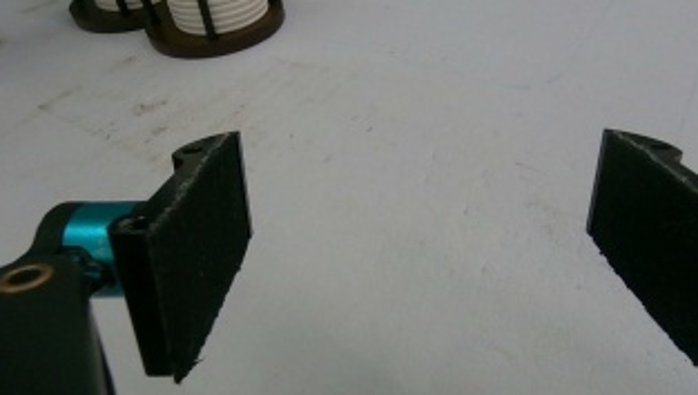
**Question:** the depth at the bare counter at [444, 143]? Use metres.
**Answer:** The distance from the camera to the bare counter at [444, 143] is 0.258 metres.

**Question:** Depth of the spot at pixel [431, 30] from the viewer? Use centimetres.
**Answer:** In camera coordinates, the spot at pixel [431, 30] has a depth of 35.2 centimetres.

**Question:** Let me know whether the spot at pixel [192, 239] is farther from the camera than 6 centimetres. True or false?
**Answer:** true

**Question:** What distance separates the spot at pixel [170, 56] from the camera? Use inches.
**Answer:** The z-distance from the camera to the spot at pixel [170, 56] is 14.3 inches.

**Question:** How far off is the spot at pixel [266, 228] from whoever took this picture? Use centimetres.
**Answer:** In this image, the depth of the spot at pixel [266, 228] is roughly 22.9 centimetres.

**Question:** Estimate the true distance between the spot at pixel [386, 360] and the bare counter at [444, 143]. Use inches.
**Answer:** The straight-line distance between the spot at pixel [386, 360] and the bare counter at [444, 143] is 5.0 inches.

